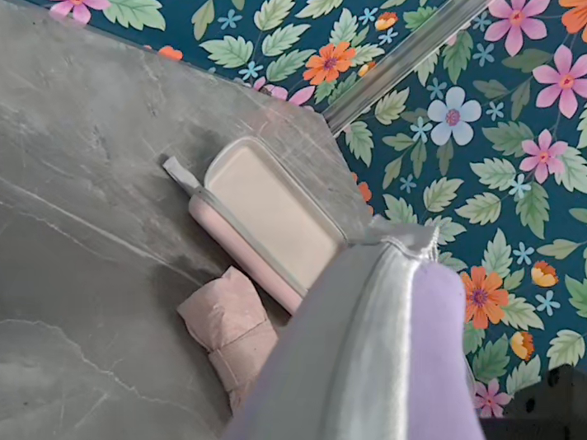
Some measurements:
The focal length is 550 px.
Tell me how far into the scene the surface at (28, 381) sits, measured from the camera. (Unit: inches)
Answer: It's about 14.1 in away.
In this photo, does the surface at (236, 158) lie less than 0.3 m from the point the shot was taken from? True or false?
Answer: False.
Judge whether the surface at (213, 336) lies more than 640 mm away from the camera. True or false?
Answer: False.
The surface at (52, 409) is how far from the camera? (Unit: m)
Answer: 0.359 m, roughly.
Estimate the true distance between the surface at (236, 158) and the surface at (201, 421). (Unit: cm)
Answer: approx 25.5 cm
